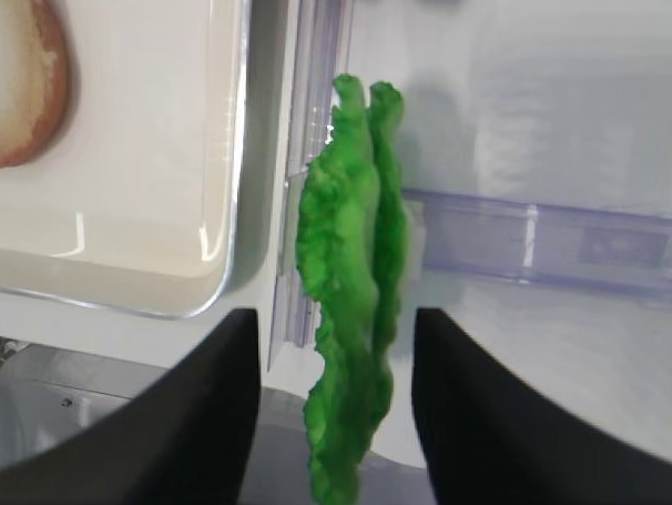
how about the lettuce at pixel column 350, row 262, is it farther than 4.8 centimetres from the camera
Yes
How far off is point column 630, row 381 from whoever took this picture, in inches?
Around 9.1 inches
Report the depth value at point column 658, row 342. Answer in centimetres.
Around 22.5 centimetres
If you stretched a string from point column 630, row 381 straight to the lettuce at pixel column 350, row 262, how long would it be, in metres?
Around 0.177 metres
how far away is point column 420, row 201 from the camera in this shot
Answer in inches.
Around 8.9 inches
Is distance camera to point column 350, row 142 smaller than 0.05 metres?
No
